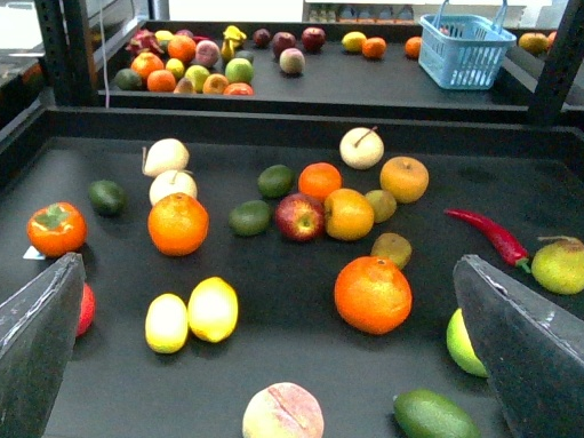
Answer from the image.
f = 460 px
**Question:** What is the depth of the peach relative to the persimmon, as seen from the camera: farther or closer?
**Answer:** Closer.

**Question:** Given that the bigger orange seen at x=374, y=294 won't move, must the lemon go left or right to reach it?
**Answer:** Right.

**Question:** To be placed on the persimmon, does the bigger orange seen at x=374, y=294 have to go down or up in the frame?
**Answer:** Up.

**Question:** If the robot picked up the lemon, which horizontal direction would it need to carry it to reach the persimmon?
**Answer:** Left.

